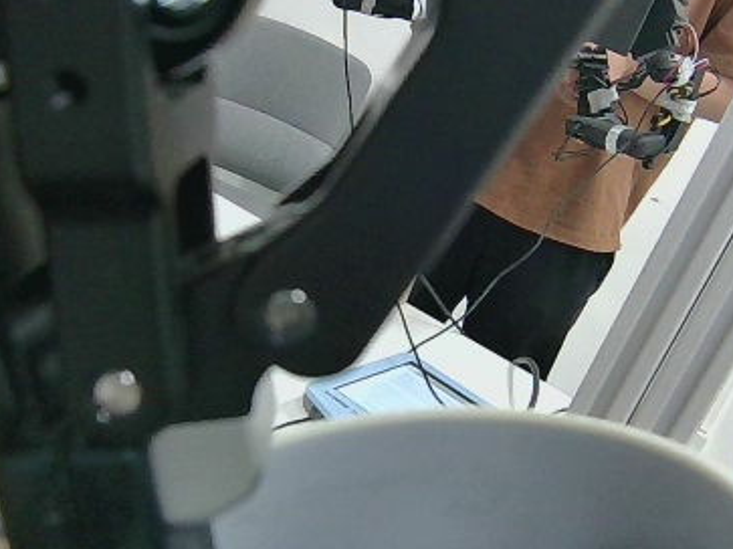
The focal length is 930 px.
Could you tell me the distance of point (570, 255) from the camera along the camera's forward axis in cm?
156.1

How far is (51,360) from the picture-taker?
0.317 ft

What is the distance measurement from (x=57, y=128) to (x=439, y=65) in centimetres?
3.4

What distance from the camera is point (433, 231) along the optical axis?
8.7 cm

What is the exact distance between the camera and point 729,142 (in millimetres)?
446

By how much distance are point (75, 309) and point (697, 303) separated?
419 mm

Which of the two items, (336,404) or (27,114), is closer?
(27,114)

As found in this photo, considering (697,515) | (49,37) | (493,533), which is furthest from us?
(493,533)

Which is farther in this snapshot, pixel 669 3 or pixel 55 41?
pixel 669 3

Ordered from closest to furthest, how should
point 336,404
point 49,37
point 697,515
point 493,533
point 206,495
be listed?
1. point 49,37
2. point 206,495
3. point 697,515
4. point 493,533
5. point 336,404

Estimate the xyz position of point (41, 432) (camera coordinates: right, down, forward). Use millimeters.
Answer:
(-34, 16, 97)

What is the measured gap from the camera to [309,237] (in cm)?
8.8

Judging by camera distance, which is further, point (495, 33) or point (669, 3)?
point (669, 3)

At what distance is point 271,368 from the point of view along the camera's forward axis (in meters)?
0.093

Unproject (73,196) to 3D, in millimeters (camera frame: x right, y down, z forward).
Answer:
(-27, -7, 85)

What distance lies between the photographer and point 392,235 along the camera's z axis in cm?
8.7

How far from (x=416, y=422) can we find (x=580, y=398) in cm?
35.7

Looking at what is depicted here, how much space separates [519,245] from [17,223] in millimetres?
1500

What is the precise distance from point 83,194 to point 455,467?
0.297 ft

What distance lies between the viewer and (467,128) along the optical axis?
8.3cm

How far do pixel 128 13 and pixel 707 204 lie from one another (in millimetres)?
420

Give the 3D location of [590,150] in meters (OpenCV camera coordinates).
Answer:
(0.362, -0.201, 1.502)

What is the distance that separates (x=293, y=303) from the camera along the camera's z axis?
3.53 inches
